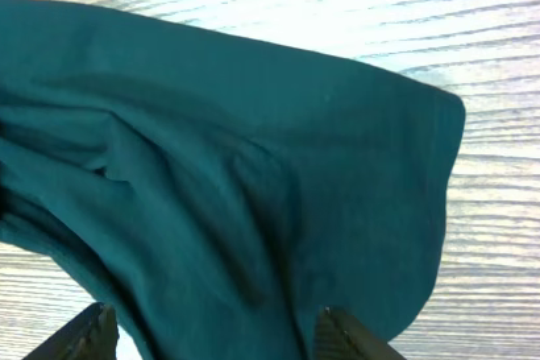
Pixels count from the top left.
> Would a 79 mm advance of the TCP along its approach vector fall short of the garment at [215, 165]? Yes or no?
yes
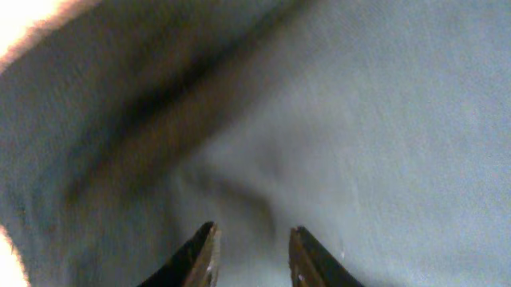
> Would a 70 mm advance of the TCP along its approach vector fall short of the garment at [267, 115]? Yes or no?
no
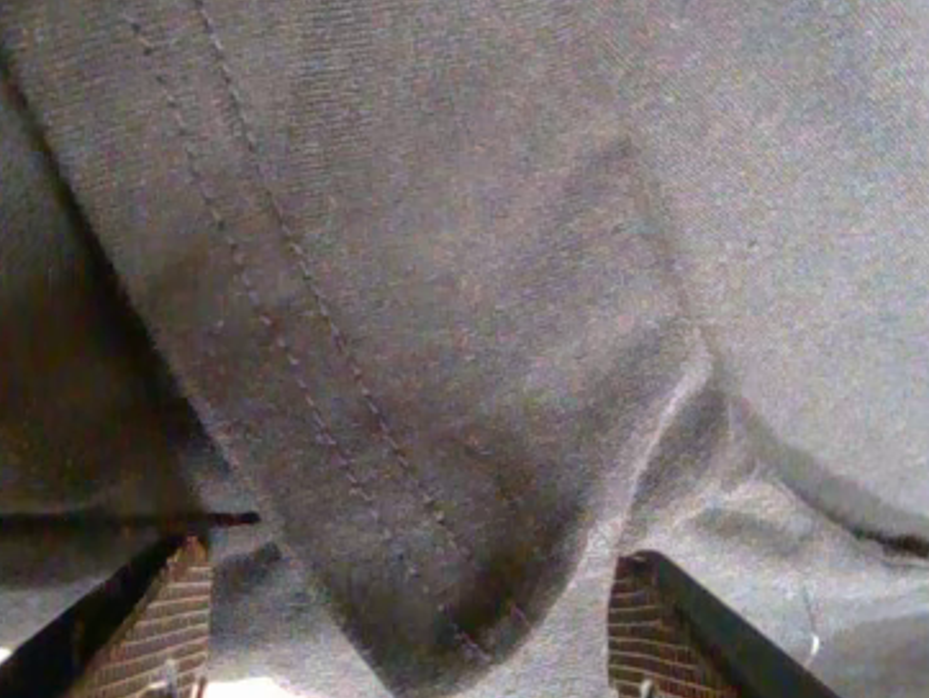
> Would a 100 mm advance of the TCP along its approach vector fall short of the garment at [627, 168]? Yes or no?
no
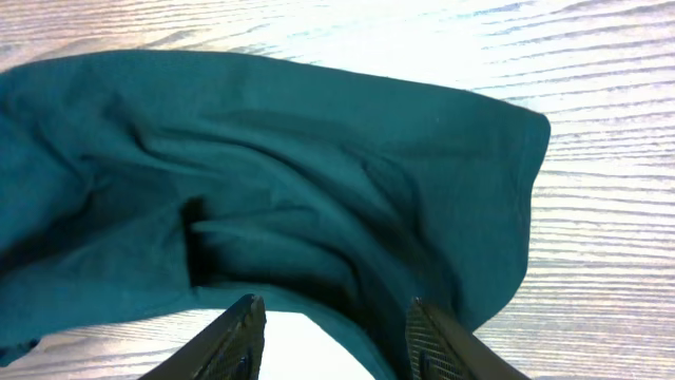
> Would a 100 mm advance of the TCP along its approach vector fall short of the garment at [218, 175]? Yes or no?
yes
